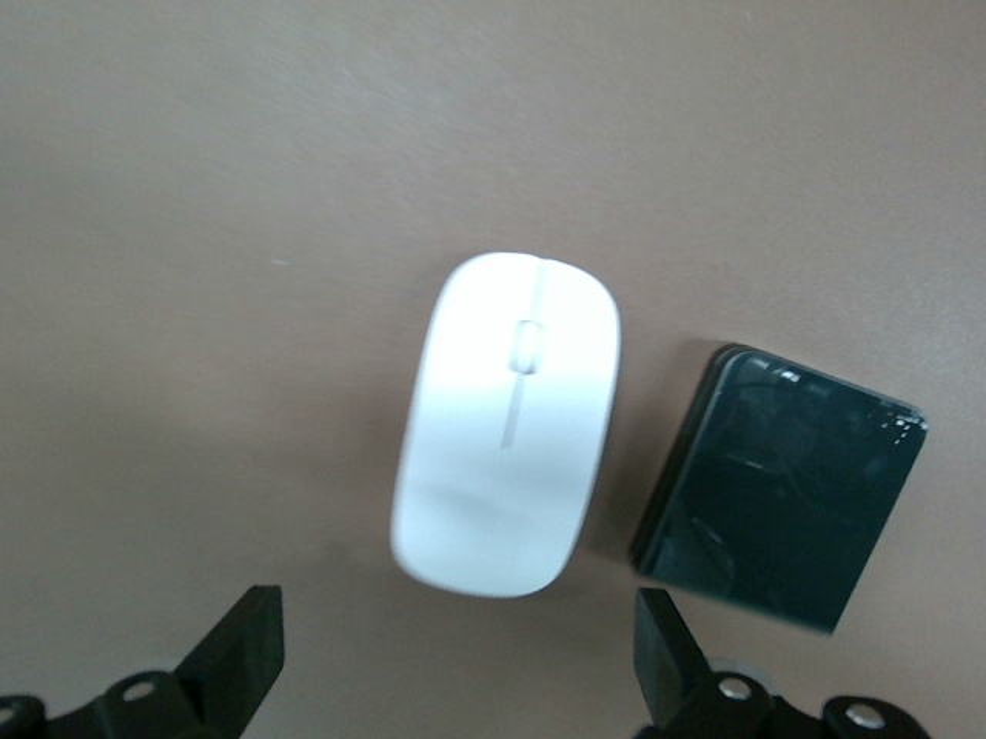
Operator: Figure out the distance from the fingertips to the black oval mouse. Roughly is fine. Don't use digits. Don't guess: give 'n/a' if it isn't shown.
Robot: n/a
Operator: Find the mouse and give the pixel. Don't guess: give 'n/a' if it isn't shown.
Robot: [510, 445]
